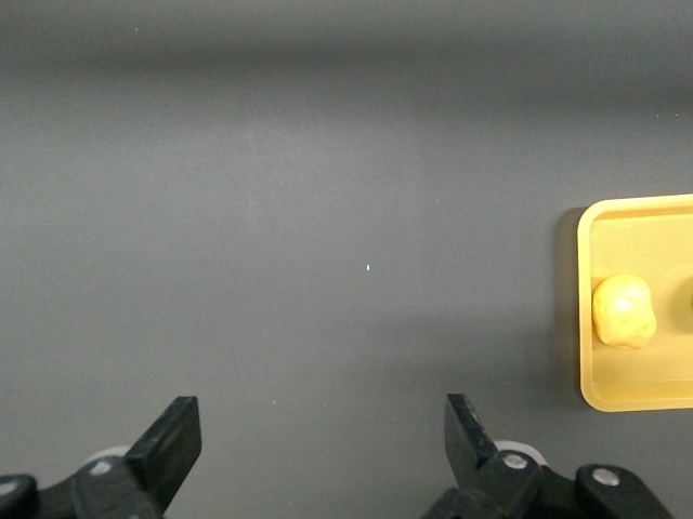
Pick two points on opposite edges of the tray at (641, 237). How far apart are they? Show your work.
True size ≈ 26.5 cm
Edges: (635, 198), (635, 410)
Size in pixels = 410 - 198 = 212 px
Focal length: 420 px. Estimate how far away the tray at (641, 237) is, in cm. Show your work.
Distance = focal length * true size / size in pixels = 420 * 26.5 / 212 = 52.5 cm
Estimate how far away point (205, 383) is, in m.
0.561
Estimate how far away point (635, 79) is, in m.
0.514
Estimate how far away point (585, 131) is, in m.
0.521
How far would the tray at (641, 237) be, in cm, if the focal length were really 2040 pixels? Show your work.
Distance = focal length * true size / size in pixels = 2040 * 26.5 / 212 = 255.0 cm
